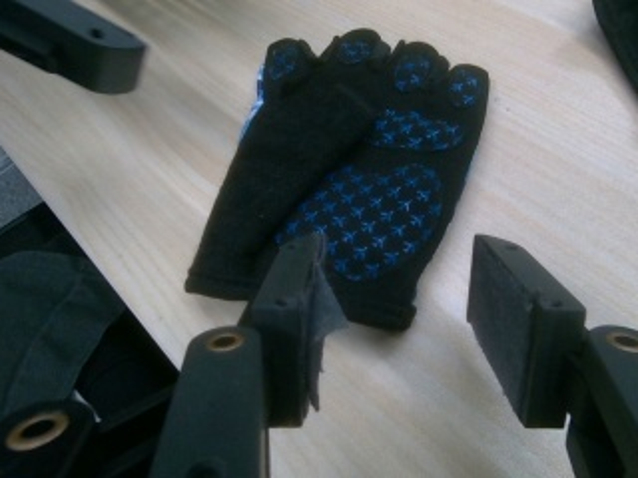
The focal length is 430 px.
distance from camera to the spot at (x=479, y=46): 170 millimetres.
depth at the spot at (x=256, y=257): 136 millimetres.
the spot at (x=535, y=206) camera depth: 135 millimetres.
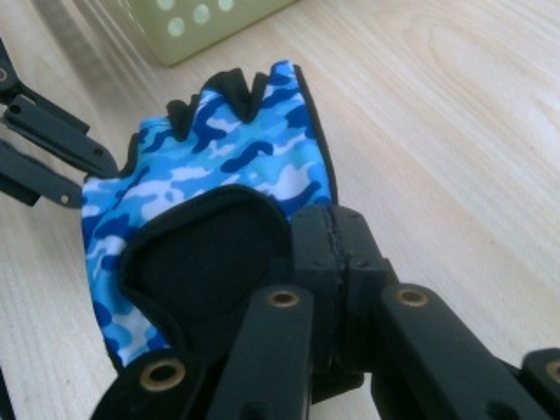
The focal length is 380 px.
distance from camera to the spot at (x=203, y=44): 214 millimetres.
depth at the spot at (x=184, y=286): 99 millimetres.
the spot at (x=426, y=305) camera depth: 66 millimetres.
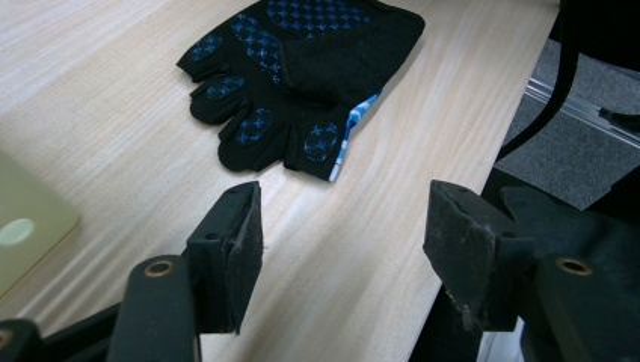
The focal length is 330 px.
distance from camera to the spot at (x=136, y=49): 162 millimetres.
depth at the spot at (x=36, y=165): 129 millimetres.
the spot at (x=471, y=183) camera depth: 150 millimetres.
